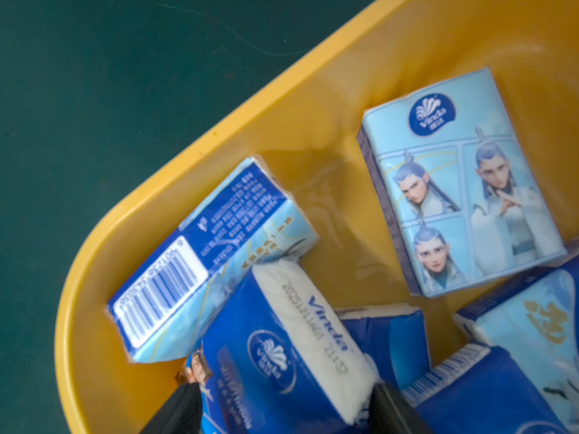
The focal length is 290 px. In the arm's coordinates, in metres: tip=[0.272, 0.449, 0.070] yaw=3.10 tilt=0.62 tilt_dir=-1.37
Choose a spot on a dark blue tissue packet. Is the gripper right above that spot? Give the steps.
Dark blue tissue packet: pixel (272, 380)
Spot straight below the gripper: (275, 407)
Gap right in the picture ≈ 0.000 m
Gap up in the picture ≈ 0.009 m
Picture right, in the arm's axes = (cos(yaw), sin(yaw)) = (cos(3.10), sin(3.10)) = (-0.999, 0.042)
Picture up, in the arm's axes = (-sin(yaw), cos(yaw)) = (-0.042, -0.999)
Move = gap right * picture right + gap up * picture up = 0.000 * (-0.999, 0.042) + 0.009 * (-0.042, -0.999) = (0.000, -0.009) m
Target = tip + move = (0.272, 0.449) + (0.000, -0.009) = (0.272, 0.440) m
Distance to move = sqrt(0.000^2 + (-0.009)^2) = 0.009 m
Lined up (within 0.02 m)? 0.009 < 0.02, so yes
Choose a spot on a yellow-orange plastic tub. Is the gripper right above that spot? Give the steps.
Yellow-orange plastic tub: pixel (82, 367)
Spot straight below the gripper: (275, 407)
Gap right in the picture ≈ -0.063 m
Gap up in the picture ≈ 0.010 m
Picture right, in the arm's axes = (cos(yaw), sin(yaw)) = (cos(3.10), sin(3.10)) = (-0.999, 0.042)
Picture up, in the arm's axes = (-sin(yaw), cos(yaw)) = (-0.042, -0.999)
Move = gap right * picture right + gap up * picture up = -0.063 * (-0.999, 0.042) + 0.010 * (-0.042, -0.999) = (0.063, -0.013) m
Target = tip + move = (0.272, 0.449) + (0.063, -0.013) = (0.335, 0.436) m
Distance to move = sqrt(0.063^2 + (-0.013)^2) = 0.064 m
Lined up (within 0.02 m)? 0.064 >= 0.02, so no
